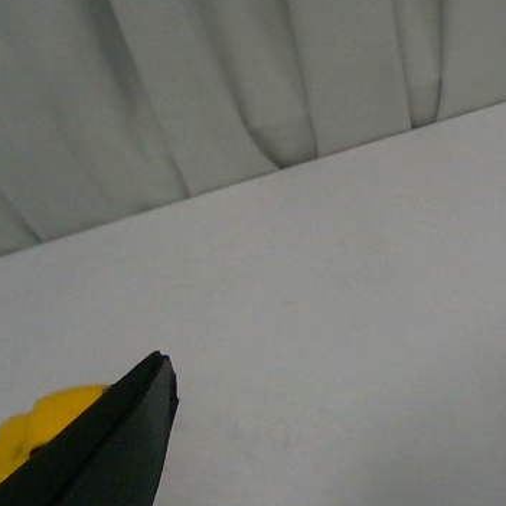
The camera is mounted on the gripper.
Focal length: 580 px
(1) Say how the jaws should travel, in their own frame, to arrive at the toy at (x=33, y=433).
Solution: It's 18.3 centimetres left, 20.0 centimetres down and 15.0 centimetres forward in the gripper's frame.
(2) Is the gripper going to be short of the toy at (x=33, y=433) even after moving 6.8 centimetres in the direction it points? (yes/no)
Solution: Yes
